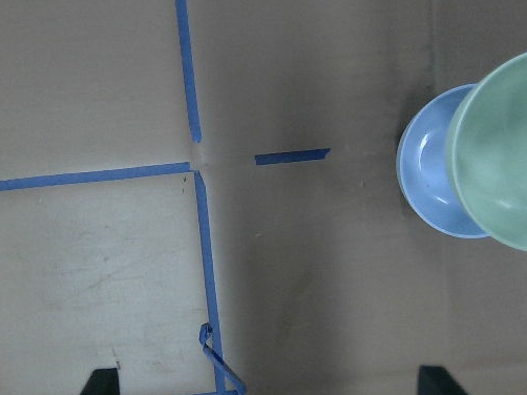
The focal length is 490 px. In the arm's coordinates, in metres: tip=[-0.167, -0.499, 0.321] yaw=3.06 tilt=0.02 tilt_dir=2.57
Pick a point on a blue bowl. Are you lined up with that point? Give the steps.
Blue bowl: at (430, 195)
Where the gripper would land: (239, 218)
Offset right in the picture ≈ 0.183 m
Offset up in the picture ≈ 0.021 m
Picture right, in the arm's axes = (cos(yaw), sin(yaw)) = (cos(3.06), sin(3.06)) = (-0.997, 0.082)
Picture up, in the arm's axes = (-sin(yaw), cos(yaw)) = (-0.082, -0.997)
Move = offset right × picture right + offset up × picture up = 0.183 × (-0.997, 0.082) + 0.021 × (-0.082, -0.997) = (-0.184, -0.006) m
Goal = tip + move = (-0.167, -0.499) + (-0.184, -0.006) = (-0.351, -0.505) m
Distance to move = √((-0.184)² + (-0.006)²) = 0.184 m
Lined up (within 0.02 m)? 0.184 ≥ 0.02, so no
